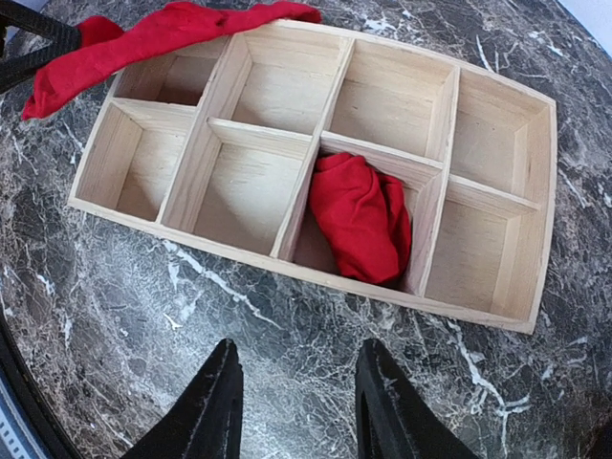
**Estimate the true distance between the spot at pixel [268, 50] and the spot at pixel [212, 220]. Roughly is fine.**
My estimate is 13 cm.

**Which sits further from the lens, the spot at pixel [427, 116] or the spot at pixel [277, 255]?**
The spot at pixel [427, 116] is more distant.

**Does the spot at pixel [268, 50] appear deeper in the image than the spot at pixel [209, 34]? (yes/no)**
Yes

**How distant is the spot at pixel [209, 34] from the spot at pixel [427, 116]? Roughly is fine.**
Straight line: 16 cm.

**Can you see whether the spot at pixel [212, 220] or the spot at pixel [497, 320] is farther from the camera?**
The spot at pixel [212, 220] is more distant.

